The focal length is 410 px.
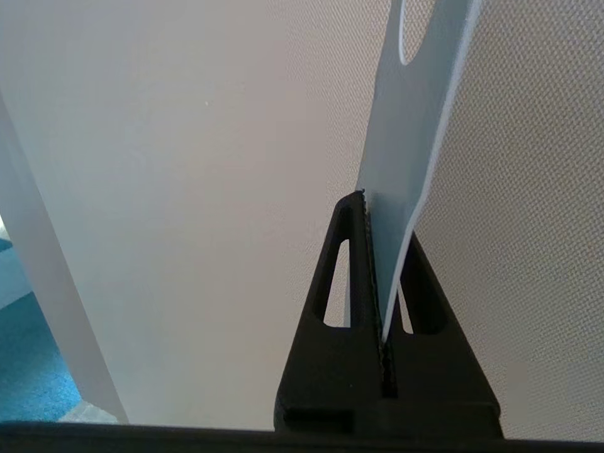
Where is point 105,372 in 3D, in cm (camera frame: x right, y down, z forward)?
(-45.9, 34.1, 97.5)

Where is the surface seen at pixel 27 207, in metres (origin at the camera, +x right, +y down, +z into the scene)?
(-0.513, -0.036, 0.791)

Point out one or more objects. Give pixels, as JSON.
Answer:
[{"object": "sign", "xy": [410, 145]}]

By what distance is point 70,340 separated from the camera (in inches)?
41.46

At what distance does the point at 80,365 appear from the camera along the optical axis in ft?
3.582

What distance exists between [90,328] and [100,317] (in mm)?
174

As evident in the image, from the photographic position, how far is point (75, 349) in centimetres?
105.9

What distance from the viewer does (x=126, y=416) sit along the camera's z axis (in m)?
1.026

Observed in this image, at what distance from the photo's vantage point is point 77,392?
1214mm

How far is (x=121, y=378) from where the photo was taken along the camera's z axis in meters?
0.873

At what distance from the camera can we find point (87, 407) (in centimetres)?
116.2

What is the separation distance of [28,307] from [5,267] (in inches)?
15.51

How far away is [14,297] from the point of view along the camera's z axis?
5.394ft
